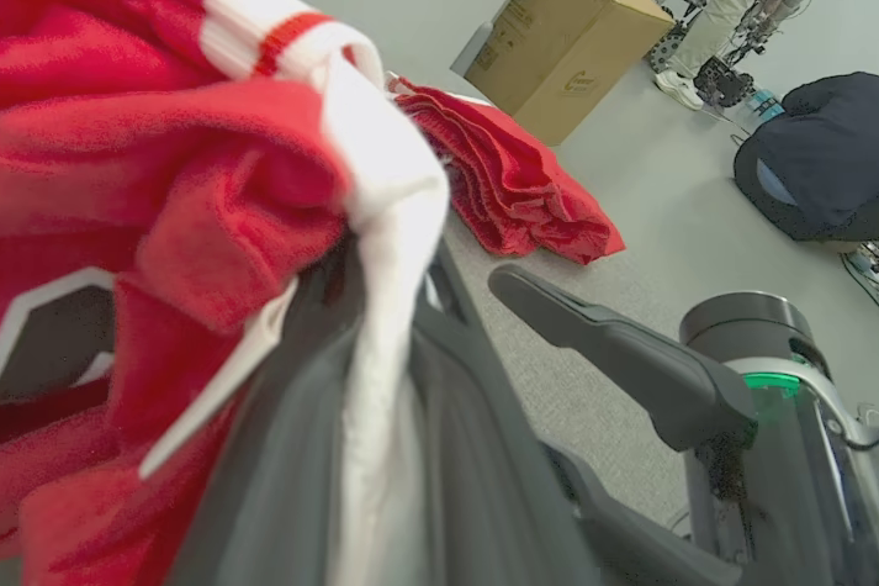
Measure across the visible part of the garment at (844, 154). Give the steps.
Actual size ≈ 48.7 cm
Endpoints: (843, 76), (846, 220)
Apparent size = sqrt((846 - 843)^2 + (220 - 76)^2) = 144 px
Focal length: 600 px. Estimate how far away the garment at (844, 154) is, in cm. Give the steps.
Depth = focal length * actual size / apparent size = 600 * 48.7 / 144 = 202.9 cm
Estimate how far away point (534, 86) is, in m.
1.172
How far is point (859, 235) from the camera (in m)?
2.029
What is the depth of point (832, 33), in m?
2.614
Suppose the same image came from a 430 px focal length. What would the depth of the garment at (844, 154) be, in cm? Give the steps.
Depth = focal length * actual size / apparent size = 430 * 48.7 / 144 = 145.4 cm
